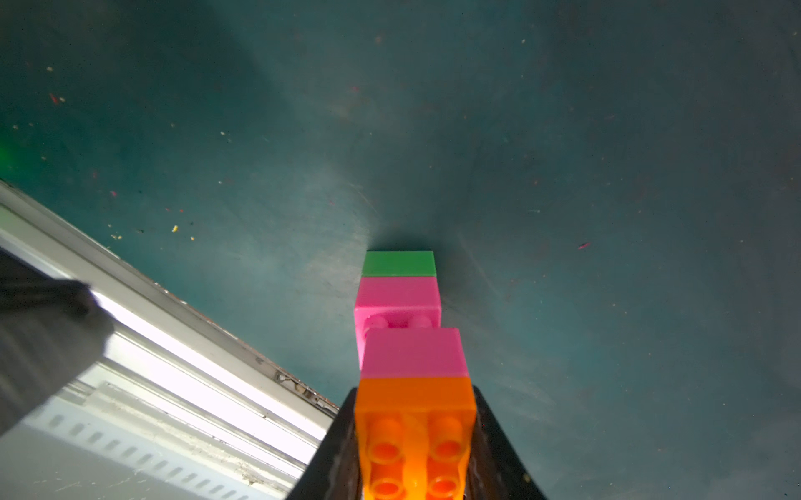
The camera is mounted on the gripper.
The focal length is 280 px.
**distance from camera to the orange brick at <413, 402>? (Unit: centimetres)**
Close to 6.9 cm.

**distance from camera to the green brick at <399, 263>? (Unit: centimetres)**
Close to 12.5 cm.

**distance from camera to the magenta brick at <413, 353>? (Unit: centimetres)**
Close to 8.2 cm.

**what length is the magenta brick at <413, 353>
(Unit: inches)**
It's about 1.1 in long.

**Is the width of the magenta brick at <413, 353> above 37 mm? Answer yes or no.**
no

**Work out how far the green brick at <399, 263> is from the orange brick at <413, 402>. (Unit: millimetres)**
Approximately 63 mm.

